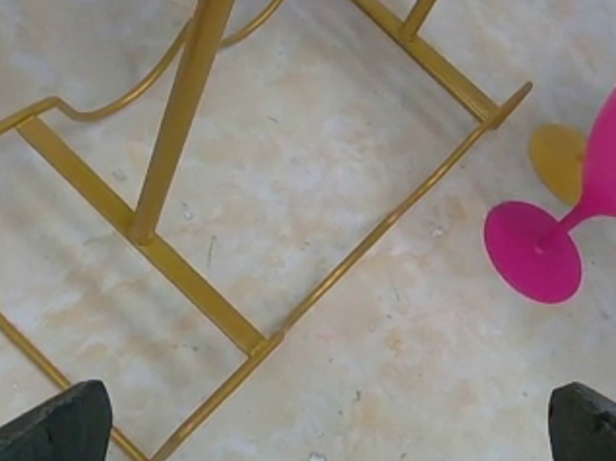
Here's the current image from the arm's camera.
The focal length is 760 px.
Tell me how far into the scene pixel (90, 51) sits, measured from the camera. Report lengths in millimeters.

433

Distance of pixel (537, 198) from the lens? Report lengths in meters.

0.514

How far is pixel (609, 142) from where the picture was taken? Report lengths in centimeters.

38.6

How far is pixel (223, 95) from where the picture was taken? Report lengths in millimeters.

454

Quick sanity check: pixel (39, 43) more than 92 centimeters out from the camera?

No.

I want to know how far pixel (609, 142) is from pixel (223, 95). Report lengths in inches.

8.5

